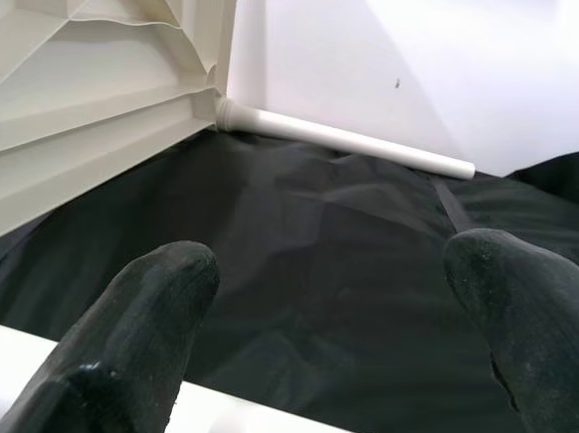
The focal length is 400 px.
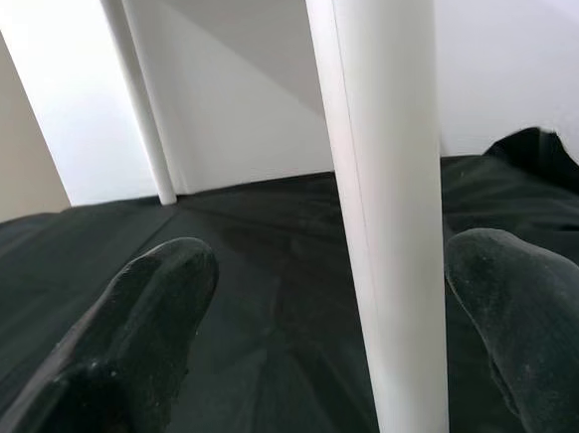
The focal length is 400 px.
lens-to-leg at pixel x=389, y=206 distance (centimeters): 12.4
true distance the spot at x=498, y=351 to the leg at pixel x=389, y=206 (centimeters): 5.6
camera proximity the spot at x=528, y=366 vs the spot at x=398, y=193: spot at x=528, y=366
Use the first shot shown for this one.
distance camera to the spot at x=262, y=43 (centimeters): 60.8
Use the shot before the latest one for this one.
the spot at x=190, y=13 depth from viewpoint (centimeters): 48.3
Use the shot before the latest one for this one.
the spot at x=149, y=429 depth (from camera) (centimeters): 6.6
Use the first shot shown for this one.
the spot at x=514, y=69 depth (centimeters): 55.8
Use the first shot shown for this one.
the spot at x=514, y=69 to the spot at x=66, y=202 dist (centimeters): 58.5
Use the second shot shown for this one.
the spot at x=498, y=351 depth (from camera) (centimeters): 7.8
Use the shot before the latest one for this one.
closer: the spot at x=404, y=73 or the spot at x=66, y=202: spot at x=66, y=202
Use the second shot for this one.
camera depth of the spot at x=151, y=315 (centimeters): 6.9
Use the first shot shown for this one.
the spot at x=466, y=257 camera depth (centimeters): 8.9
